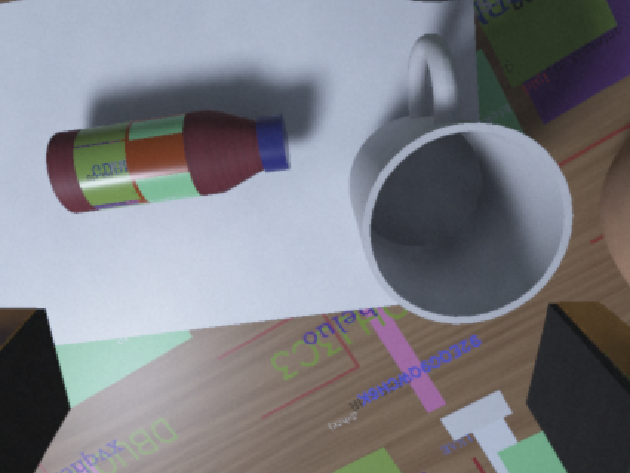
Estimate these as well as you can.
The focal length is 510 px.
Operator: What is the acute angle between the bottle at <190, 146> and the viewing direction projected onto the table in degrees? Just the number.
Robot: 79
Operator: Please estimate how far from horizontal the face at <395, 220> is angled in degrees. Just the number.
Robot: 0
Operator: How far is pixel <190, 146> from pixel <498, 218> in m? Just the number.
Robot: 0.162
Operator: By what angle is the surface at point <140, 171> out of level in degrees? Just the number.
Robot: 7
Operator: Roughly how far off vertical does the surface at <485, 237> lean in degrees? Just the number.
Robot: 0
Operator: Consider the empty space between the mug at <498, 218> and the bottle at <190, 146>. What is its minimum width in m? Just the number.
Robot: 0.035
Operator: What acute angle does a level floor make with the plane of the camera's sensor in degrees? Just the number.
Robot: 15
